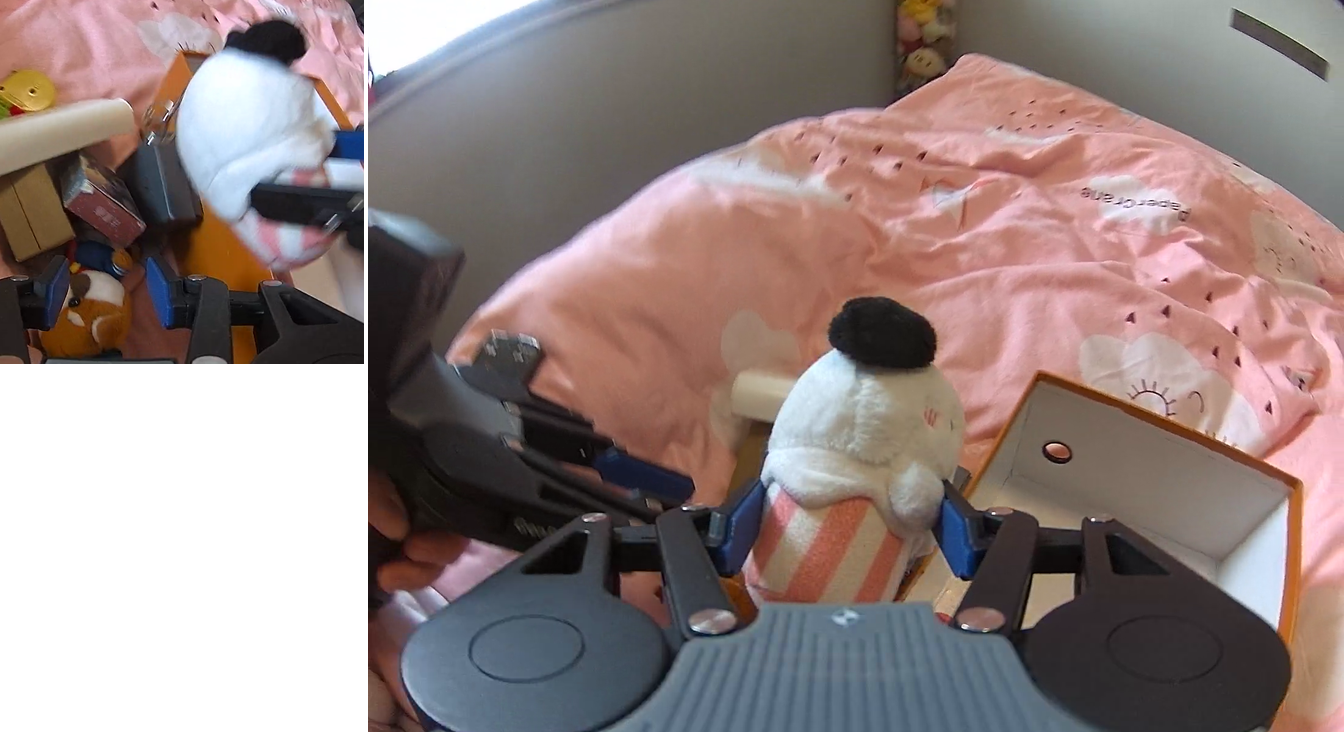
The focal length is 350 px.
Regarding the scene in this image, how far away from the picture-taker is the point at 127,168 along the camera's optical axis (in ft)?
0.967

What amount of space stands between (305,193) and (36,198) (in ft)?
0.538

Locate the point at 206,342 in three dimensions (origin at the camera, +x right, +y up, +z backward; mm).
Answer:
(7, -36, -72)

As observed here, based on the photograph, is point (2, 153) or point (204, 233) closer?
point (2, 153)

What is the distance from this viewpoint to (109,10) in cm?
39.9

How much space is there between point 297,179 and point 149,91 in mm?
270

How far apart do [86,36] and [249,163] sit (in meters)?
0.301

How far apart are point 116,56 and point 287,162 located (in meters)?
0.295

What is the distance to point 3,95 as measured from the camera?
27.0cm

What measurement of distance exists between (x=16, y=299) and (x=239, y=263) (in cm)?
17.4

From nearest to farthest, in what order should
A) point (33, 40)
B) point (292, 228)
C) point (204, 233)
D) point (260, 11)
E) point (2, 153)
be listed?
1. point (292, 228)
2. point (2, 153)
3. point (204, 233)
4. point (33, 40)
5. point (260, 11)

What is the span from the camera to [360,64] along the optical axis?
0.964 meters

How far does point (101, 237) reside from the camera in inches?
9.31

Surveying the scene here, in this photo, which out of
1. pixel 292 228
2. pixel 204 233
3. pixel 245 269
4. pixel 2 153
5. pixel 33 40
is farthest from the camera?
pixel 33 40

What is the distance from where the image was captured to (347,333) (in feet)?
0.224

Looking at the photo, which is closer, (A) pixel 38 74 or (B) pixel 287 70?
(B) pixel 287 70

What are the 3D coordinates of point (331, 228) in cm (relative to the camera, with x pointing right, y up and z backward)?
(6.0, -1.8, -12.7)

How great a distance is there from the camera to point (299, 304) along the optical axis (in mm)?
89

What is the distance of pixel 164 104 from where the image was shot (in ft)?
1.059

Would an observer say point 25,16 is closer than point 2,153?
No

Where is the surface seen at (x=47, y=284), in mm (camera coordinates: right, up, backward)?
(-44, -35, -105)

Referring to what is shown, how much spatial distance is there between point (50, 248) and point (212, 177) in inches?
4.71

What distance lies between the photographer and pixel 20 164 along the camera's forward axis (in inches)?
7.88
